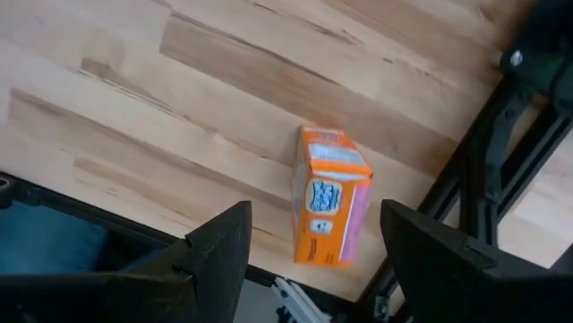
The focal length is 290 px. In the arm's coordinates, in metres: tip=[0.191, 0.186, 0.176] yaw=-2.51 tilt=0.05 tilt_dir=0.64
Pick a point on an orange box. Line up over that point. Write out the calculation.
Orange box: at (333, 170)
Spot straight below the gripper: (311, 112)
Gap right in the picture ≈ 0.012 m
Gap up in the picture ≈ -0.011 m
Picture right, in the arm's axes = (cos(yaw), sin(yaw)) = (cos(-2.51), sin(-2.51)) = (-0.807, -0.590)
Picture up, in the arm's axes = (-sin(yaw), cos(yaw)) = (0.590, -0.807)
Move = gap right × picture right + gap up × picture up = 0.012 × (-0.807, -0.590) + (-0.011) × (0.590, -0.807) = (-0.016, 0.002) m
Goal = tip + move = (0.191, 0.186) + (-0.016, 0.002) = (0.175, 0.188) m
Length of the move = √((-0.016)² + 0.002²) = 0.016 m
Lined up to begin with (within 0.02 m)? 0.016 < 0.02, so yes
